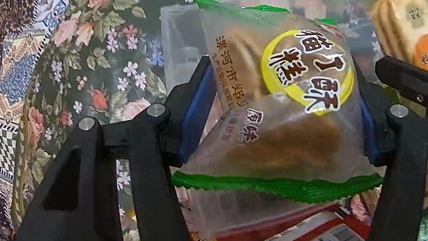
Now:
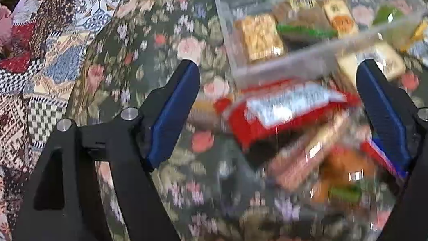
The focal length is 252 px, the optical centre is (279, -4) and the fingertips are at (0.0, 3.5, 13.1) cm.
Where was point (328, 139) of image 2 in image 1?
out of view
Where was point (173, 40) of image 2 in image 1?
[116, 103]
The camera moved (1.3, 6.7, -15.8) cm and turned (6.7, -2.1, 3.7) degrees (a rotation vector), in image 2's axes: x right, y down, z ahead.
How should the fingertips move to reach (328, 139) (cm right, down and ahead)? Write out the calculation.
In image 1: out of view, so can't triangulate
Estimated depth ~ 20.4 cm
Right of the camera ~ 4.6 cm
Down from the camera ~ 13.3 cm
From the fingertips = (right, down, depth) - fingertips = (4.6, 13.3, 20.4) - (0.0, 3.5, 13.1) = (4.6, 9.8, 7.3) cm
If I closed now, would that point be between the fingertips? no
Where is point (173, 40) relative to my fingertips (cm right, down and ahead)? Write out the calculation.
In image 1: (116, 103)
Lens distortion: too large to triangulate
Estimated depth ~ 33.5 cm
Right of the camera ~ -15.2 cm
Down from the camera ~ 6.2 cm
From the fingertips = (right, down, depth) - fingertips = (-15.2, 6.2, 33.5) - (0.0, 3.5, 13.1) = (-15.2, 2.7, 20.4) cm
If I closed now, would that point be between the fingertips? no
